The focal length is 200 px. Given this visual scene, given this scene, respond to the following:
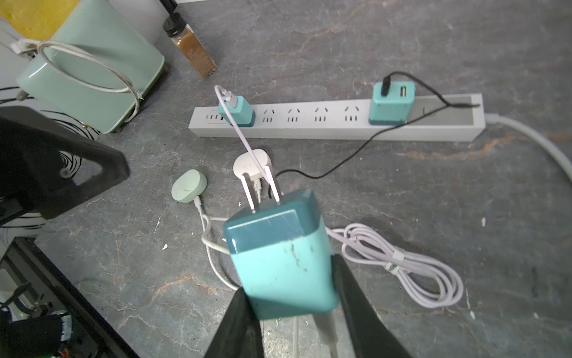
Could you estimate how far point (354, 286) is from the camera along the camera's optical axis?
0.07 meters

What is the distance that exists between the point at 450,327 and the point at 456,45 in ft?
1.23

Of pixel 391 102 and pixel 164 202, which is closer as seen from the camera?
pixel 391 102

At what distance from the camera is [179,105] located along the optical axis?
0.46 meters

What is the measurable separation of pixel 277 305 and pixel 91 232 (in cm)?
44.0

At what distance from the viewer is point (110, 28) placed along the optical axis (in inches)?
15.43

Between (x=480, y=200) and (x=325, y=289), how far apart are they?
0.975ft

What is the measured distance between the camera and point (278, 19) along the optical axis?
481mm

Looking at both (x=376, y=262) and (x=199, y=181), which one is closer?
(x=376, y=262)

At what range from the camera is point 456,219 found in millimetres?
258

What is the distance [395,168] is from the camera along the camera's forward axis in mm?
293

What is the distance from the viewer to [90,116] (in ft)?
1.41

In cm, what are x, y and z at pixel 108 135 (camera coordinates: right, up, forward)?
(-40.6, 9.3, 45.5)

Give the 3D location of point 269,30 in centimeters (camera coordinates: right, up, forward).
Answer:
(-4.0, 32.6, 47.7)

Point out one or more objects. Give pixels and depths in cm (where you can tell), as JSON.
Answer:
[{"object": "headset", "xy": [189, 186], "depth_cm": 33.2}, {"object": "white power strip", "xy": [311, 126], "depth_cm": 30.6}, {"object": "teal charger plug", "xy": [279, 245], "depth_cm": 8.3}, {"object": "coiled lilac cable", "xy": [404, 270]}]

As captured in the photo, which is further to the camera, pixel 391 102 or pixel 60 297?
pixel 60 297

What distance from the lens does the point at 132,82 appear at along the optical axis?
45.9 cm

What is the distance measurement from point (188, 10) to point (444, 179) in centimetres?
76.0
